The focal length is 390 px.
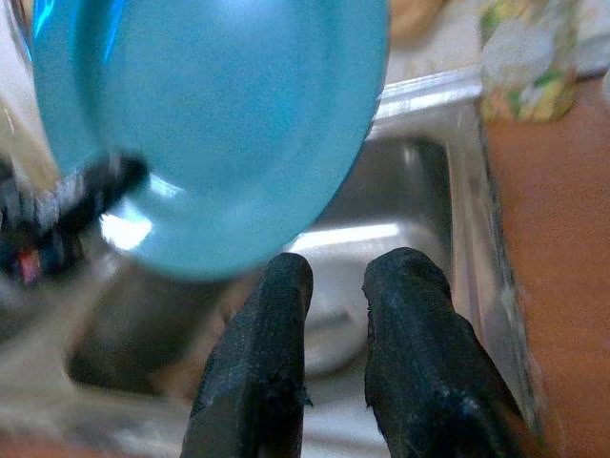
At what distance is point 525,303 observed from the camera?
0.215 meters

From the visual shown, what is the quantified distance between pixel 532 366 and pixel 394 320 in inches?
6.18

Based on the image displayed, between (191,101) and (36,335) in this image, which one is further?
(36,335)

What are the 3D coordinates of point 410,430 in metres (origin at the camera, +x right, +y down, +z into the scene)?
(0.016, 0.031, 0.059)

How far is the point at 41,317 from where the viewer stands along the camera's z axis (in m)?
0.374

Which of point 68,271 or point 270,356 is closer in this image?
point 270,356

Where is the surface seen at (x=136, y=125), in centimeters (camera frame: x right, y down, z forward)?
(-10.9, -6.5, 24.7)

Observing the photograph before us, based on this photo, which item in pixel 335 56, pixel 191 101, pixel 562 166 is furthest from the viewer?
pixel 562 166

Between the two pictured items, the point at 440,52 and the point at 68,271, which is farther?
the point at 440,52

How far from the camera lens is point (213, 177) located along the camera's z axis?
0.736 feet

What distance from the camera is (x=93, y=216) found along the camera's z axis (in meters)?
0.236

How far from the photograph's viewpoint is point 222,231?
0.214 m

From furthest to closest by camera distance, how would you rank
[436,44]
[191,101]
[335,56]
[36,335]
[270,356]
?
[436,44]
[36,335]
[191,101]
[335,56]
[270,356]

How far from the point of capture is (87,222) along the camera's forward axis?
23.8 centimetres

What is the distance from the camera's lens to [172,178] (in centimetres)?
24.1

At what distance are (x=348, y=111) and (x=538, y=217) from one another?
0.596ft

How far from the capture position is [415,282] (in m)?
0.079

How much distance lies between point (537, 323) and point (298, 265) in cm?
17.2

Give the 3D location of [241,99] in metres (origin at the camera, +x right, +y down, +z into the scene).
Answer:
(-0.033, -0.066, 0.201)

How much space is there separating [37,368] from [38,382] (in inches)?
0.80

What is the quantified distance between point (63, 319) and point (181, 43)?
0.287 metres

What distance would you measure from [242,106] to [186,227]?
79mm

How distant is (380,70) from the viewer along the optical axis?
15.3cm
